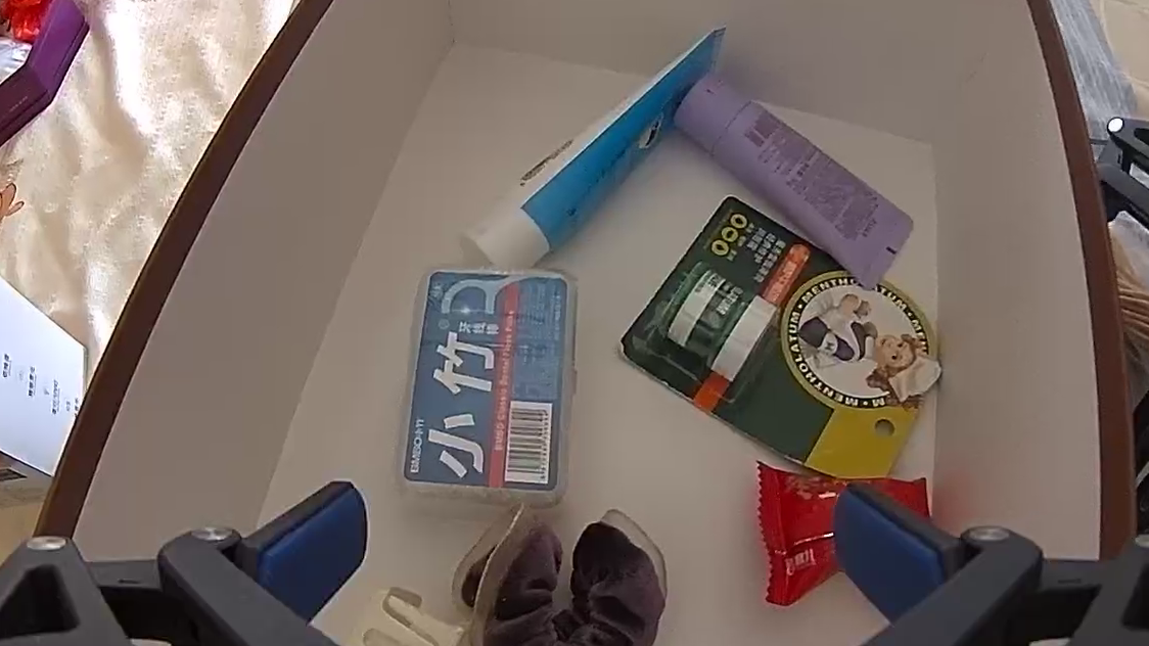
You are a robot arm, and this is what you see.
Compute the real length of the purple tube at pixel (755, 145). 11.2cm
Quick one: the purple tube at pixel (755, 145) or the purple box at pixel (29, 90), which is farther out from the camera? The purple box
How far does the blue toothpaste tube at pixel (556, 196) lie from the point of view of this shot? 28.3cm
